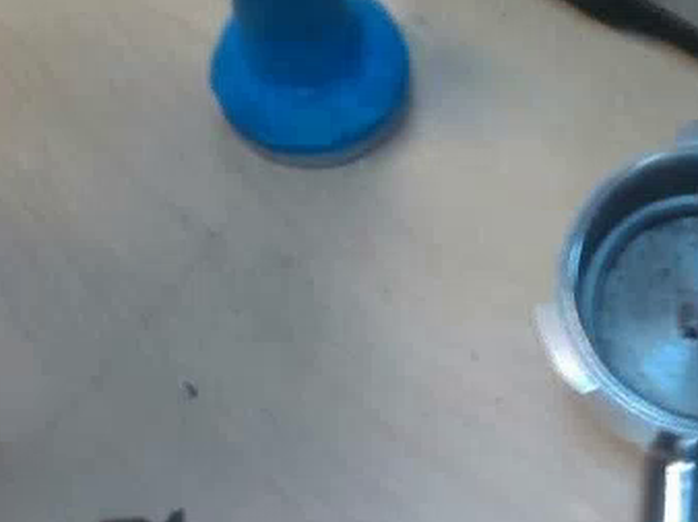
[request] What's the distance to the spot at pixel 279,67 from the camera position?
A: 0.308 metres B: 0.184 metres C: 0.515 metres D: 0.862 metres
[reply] A
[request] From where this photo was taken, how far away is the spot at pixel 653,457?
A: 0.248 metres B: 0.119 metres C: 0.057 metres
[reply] A
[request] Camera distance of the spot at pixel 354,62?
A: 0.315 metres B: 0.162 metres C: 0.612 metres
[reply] A
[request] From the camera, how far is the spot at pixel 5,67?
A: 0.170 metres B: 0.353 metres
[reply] B
